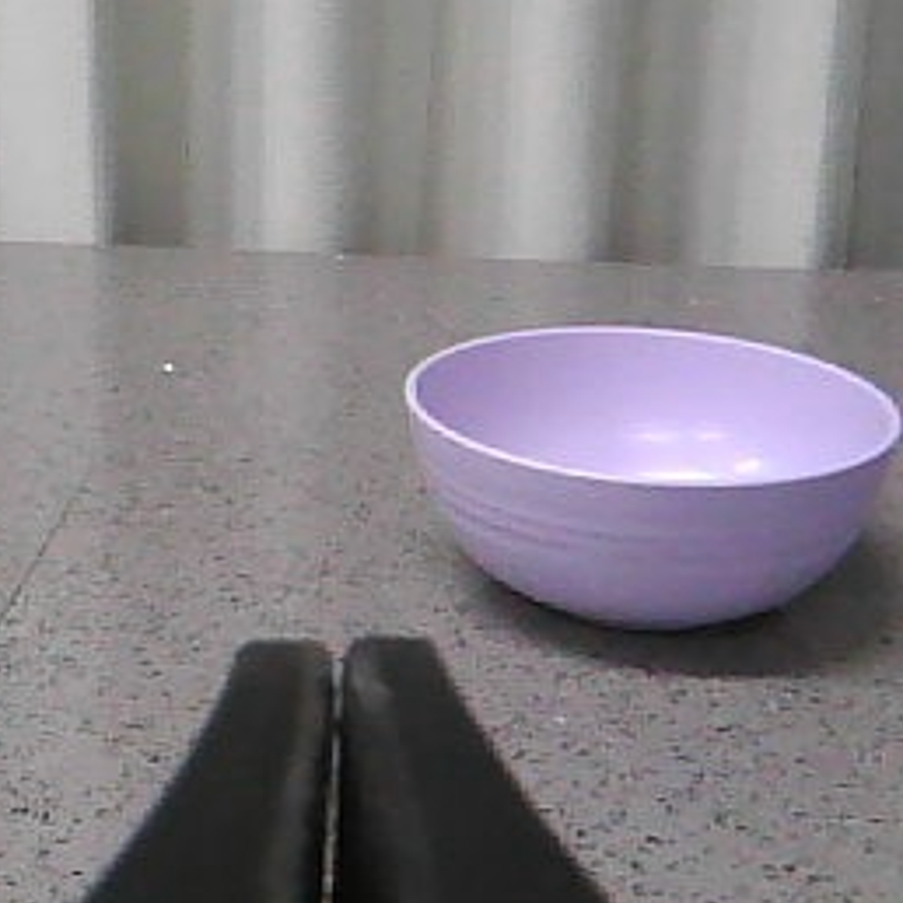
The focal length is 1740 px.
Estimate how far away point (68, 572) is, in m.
0.507
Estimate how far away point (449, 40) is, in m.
0.882
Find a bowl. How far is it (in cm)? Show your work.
Location: (743, 495)
Endpoints: (428, 477), (880, 477)
Size in the image = 880 − 428 = 452 px
Real size ≈ 11.5 cm
Depth = focal length × real size / size in the image = 1740 × 11.5 / 452 = 44.3 cm
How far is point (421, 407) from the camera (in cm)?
49.5
